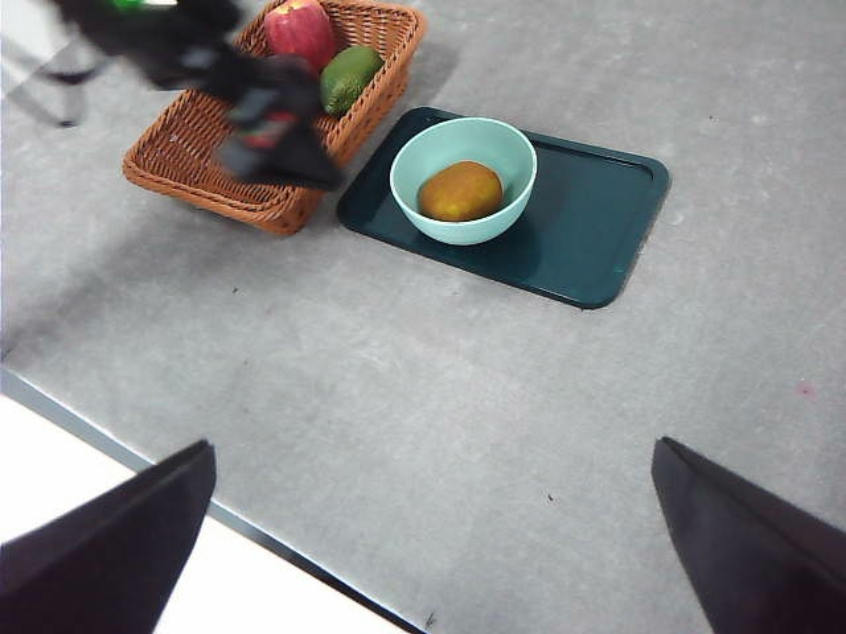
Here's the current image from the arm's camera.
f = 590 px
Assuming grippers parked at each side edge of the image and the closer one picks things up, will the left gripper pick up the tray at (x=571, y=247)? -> no
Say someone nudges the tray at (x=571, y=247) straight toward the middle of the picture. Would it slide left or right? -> left
